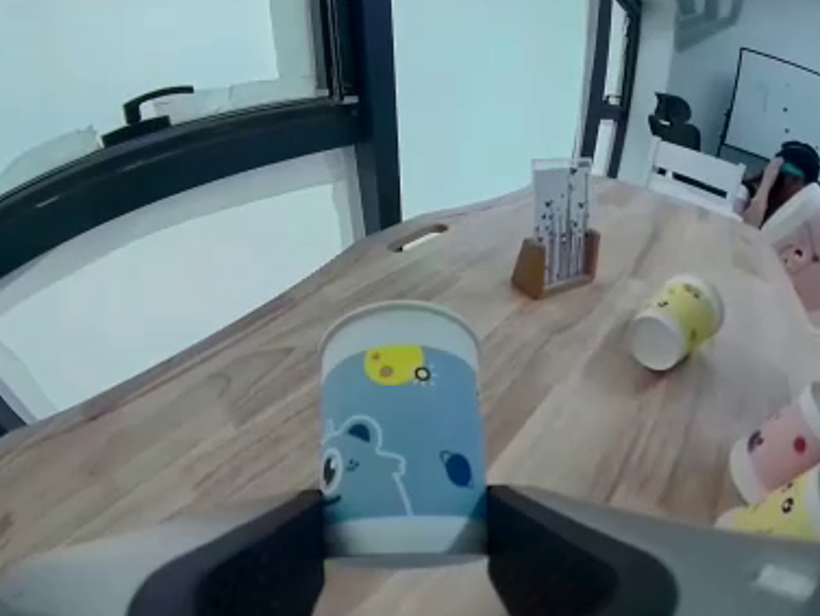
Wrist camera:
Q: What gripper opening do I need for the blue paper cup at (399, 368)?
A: Approximately 5.0 cm
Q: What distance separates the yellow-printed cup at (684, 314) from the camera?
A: Approximately 22.6 cm
